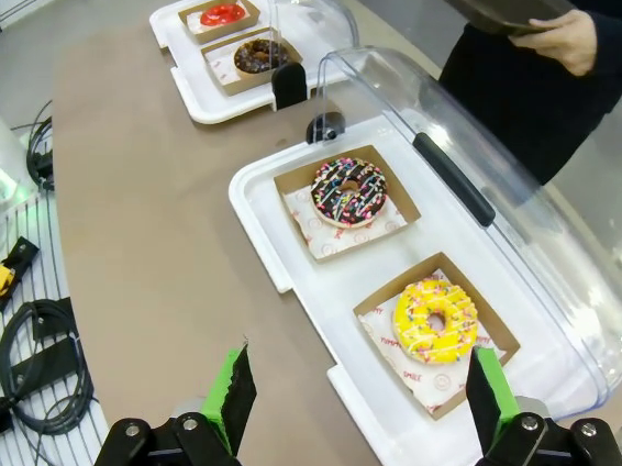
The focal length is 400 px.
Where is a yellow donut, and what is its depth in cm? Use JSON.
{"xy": [429, 298], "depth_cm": 41.7}
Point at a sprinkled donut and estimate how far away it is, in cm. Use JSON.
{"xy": [347, 188], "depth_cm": 48.9}
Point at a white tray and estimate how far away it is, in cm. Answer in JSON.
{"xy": [425, 453], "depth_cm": 36.9}
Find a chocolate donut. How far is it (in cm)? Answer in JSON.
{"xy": [257, 56], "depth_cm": 60.8}
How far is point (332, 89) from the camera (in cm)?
60.4
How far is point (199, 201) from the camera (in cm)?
50.2
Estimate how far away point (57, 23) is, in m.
2.101
